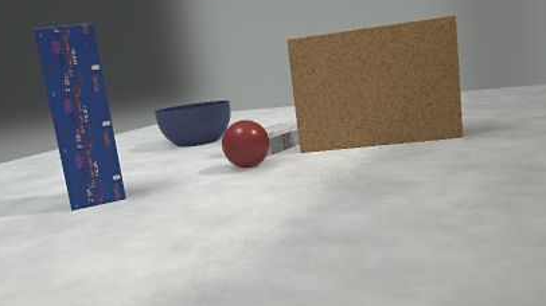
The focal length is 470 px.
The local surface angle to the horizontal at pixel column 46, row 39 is 90 degrees.
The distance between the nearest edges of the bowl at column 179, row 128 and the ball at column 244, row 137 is 19.4 cm.
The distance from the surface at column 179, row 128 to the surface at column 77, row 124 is 31.0 cm.
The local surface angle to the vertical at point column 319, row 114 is 0 degrees.
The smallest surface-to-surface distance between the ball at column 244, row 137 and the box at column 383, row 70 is 5.2 cm.
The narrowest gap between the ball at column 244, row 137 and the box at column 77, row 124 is 11.8 cm.
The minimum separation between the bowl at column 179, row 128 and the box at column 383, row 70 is 19.1 cm.
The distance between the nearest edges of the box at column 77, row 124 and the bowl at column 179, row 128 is 24.2 cm.
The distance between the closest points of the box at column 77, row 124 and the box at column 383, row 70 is 22.4 cm.
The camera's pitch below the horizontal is 10 degrees.
